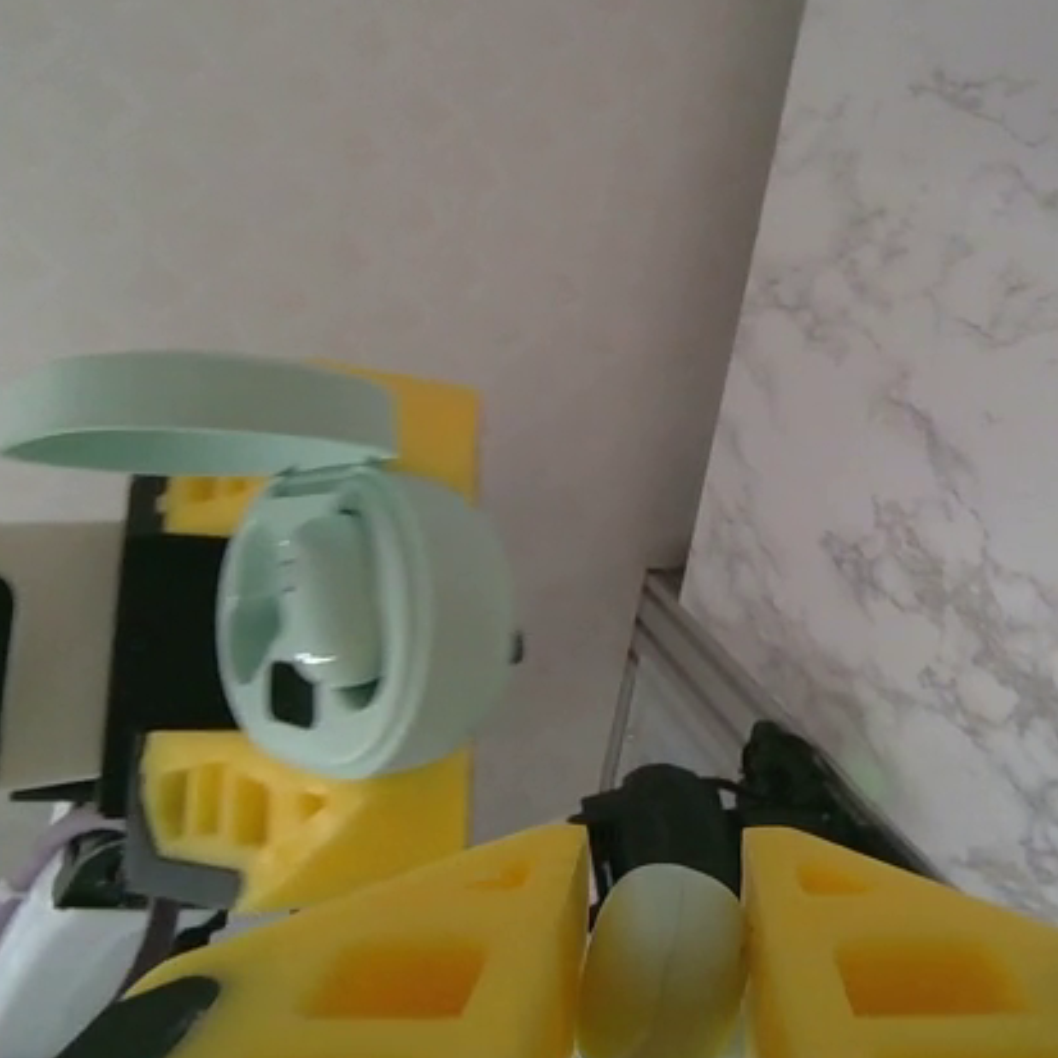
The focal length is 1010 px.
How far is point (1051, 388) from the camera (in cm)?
45.0
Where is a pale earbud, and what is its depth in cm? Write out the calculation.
Location: (331, 605)
Endpoints: (327, 515), (333, 684)
Size in the image = √((333 − 327)² + (684 − 515)²) = 169 px
Actual size ≈ 2.0 cm
Distance = focal length × actual size ÷ size in the image = 1010 × 2.0 ÷ 169 = 12.0 cm
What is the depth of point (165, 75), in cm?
58.7
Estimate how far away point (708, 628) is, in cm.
73.1
